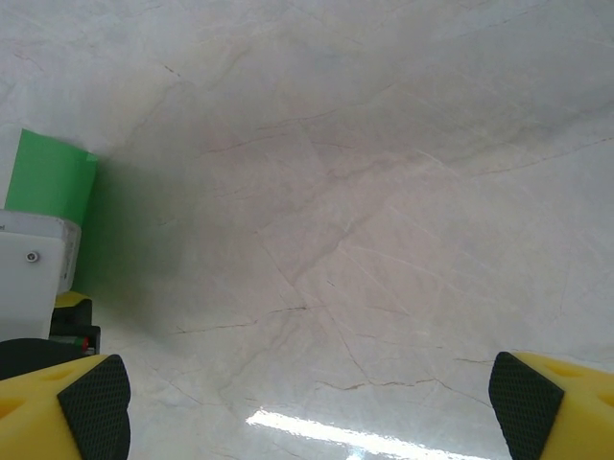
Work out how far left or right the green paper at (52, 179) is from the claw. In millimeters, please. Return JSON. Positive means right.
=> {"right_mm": -187}
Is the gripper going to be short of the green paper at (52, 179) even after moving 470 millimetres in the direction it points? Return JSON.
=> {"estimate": false}
